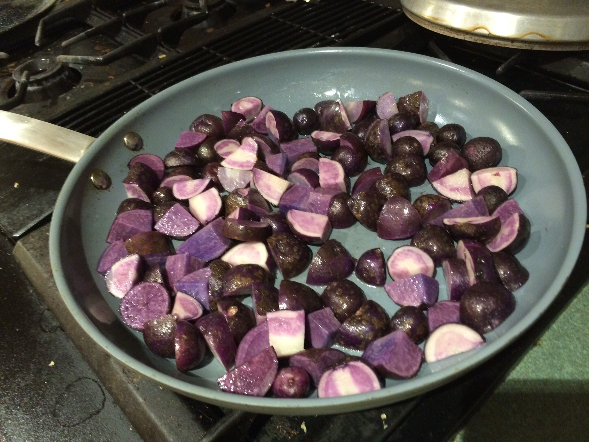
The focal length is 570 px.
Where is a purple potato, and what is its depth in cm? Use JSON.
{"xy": [395, 355], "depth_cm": 32.1}
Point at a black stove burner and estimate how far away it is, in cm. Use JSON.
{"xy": [44, 79], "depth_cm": 54.0}
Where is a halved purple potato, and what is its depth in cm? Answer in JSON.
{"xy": [351, 382], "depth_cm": 30.9}
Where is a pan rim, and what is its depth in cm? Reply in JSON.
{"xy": [326, 402], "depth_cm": 28.3}
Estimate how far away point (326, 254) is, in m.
0.374
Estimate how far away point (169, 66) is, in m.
0.545
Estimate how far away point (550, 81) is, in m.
0.503
